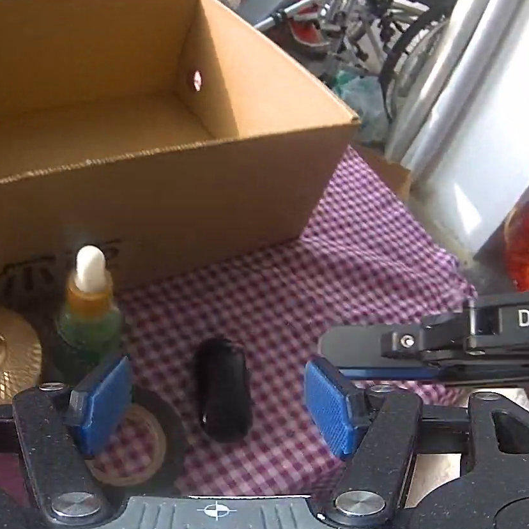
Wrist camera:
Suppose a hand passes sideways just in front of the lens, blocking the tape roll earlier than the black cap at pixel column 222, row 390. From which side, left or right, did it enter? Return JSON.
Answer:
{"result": "left"}
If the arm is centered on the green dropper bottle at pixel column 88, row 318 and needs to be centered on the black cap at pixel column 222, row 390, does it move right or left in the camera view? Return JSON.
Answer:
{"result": "right"}
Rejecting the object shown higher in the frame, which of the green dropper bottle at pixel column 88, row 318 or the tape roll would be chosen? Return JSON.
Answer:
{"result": "the tape roll"}
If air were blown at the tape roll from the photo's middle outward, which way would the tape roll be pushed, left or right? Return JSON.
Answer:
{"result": "left"}
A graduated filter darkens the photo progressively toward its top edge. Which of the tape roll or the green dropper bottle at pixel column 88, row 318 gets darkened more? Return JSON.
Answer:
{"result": "the green dropper bottle"}
